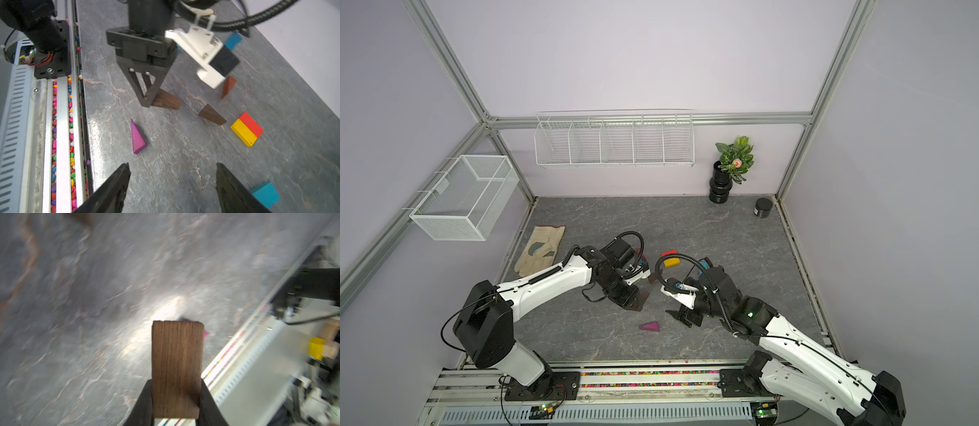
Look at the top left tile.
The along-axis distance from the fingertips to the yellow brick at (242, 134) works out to 0.17 metres.
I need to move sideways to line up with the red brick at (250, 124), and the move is 0.21 metres right.
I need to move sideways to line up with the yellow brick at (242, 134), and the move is 0.18 metres right.
